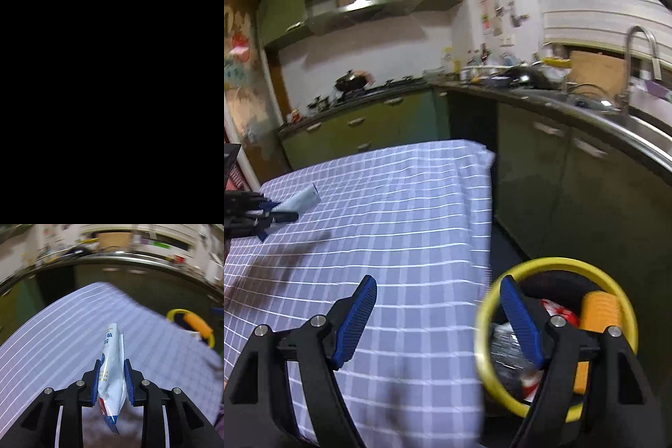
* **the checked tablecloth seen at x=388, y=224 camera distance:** 31.5 cm.
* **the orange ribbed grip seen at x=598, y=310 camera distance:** 21.5 cm.
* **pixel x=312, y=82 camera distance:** 134.8 cm.
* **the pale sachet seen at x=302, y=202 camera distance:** 27.2 cm.
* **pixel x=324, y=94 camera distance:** 146.8 cm.
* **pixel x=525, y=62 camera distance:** 102.4 cm.
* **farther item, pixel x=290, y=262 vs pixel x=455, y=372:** Pixel x=290, y=262.
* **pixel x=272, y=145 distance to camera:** 107.8 cm.
